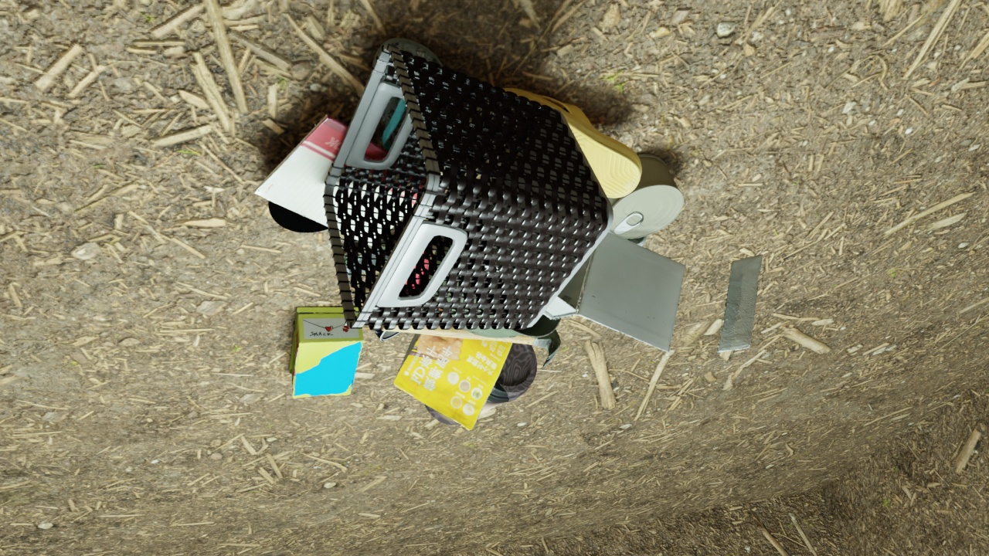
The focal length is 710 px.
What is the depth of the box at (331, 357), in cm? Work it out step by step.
Edges: (326, 307), (326, 395)
True size across the line of sight: about 16.8 cm
Size in pixels = 395 - 307 = 88 px
Depth = focal length * true size / size in pixels = 710 * 16.8 / 88 = 135.5 cm
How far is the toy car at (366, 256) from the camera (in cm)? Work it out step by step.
Edges: (343, 245), (395, 245)
True size across the line of sight: about 8.5 cm
Size in pixels = 395 - 343 = 52 px
Depth = focal length * true size / size in pixels = 710 * 8.5 / 52 = 116.1 cm
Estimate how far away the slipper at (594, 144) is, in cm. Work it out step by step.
Edges: (514, 88), (619, 198)
True size across the line of sight: about 21.6 cm
Size in pixels = sqrt((619 - 514)^2 + (198 - 88)^2) = 152 px
Depth = focal length * true size / size in pixels = 710 * 21.6 / 152 = 100.9 cm
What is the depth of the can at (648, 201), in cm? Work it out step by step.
Edges: (662, 160), (622, 237)
True size across the line of sight: about 14.3 cm
Size in pixels = sqrt((662 - 622)^2 + (237 - 160)^2) = 87 px
Depth = focal length * true size / size in pixels = 710 * 14.3 / 87 = 116.7 cm
